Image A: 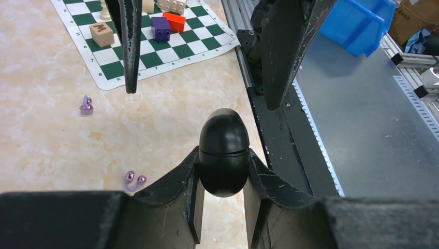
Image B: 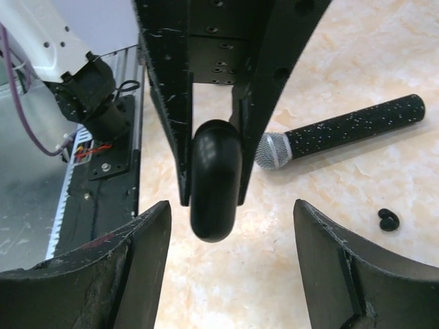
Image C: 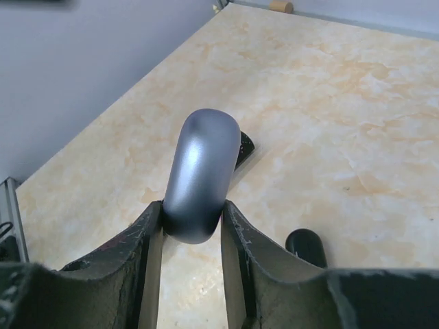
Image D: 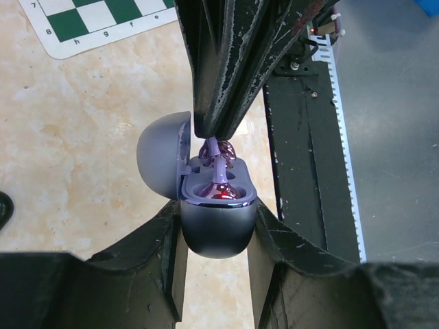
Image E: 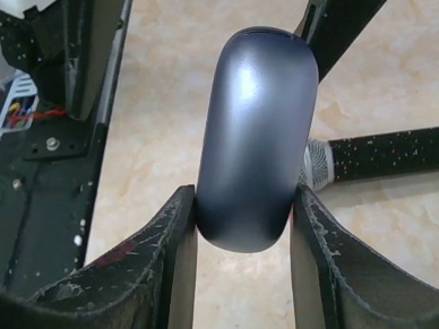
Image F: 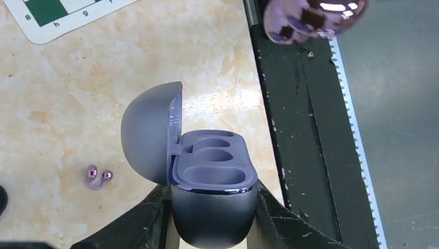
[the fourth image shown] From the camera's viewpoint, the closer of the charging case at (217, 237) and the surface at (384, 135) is the charging case at (217, 237).
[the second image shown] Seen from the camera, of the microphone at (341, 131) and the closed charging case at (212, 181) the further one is the microphone.
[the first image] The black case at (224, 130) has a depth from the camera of 9.8cm.
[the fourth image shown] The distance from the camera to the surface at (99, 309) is 4.8cm.
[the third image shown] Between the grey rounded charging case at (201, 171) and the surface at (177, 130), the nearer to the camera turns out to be the grey rounded charging case at (201, 171).
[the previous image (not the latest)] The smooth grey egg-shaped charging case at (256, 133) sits 11.5cm from the camera.
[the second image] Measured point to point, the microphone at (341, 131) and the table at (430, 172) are 11.7cm apart.
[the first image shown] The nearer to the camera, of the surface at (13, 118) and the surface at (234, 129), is the surface at (234, 129).
